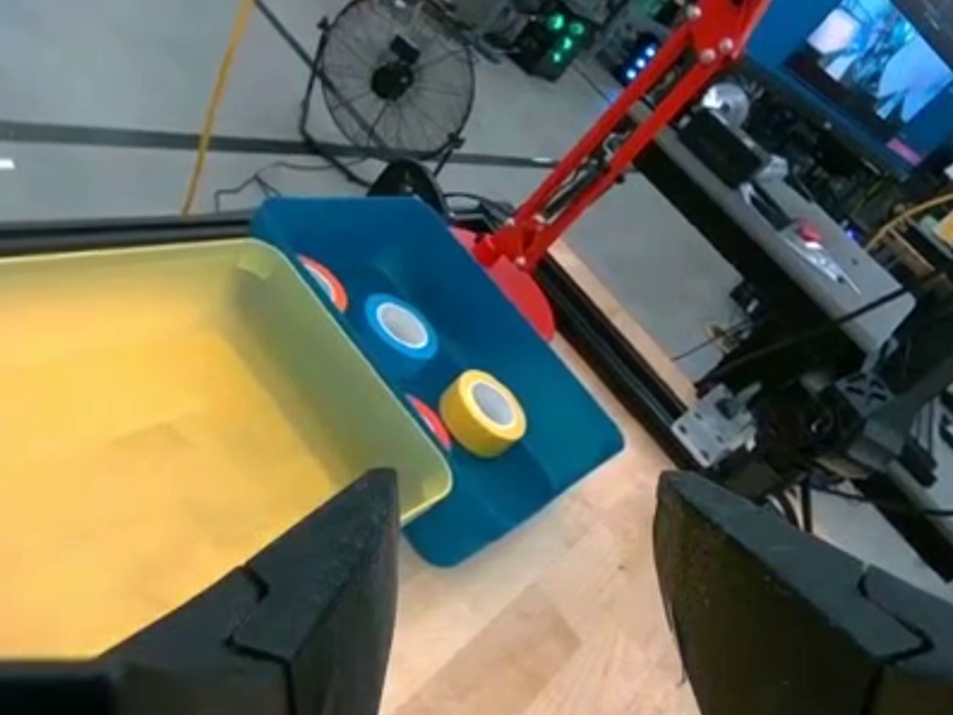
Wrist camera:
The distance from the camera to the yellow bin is 36.7 centimetres.
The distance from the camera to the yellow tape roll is 54.6 centimetres.
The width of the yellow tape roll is 6.1 centimetres.
